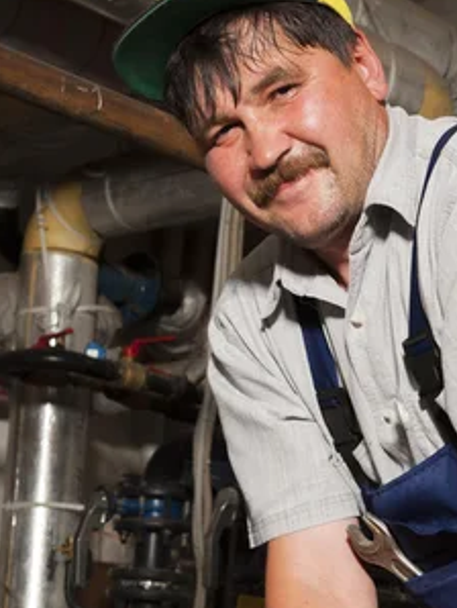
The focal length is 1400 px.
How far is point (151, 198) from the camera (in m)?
3.139
